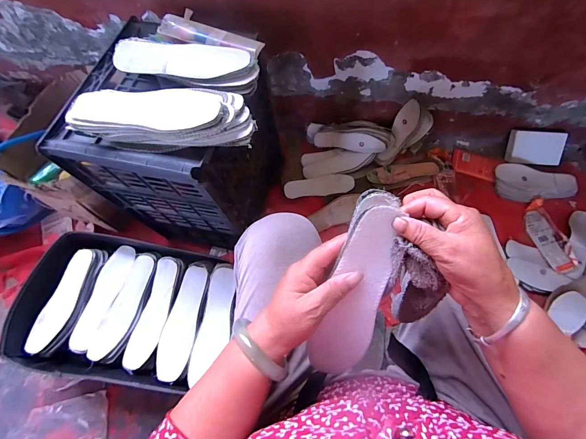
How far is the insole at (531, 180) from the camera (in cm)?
94.6
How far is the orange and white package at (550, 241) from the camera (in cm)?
88.8
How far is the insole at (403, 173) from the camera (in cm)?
96.1
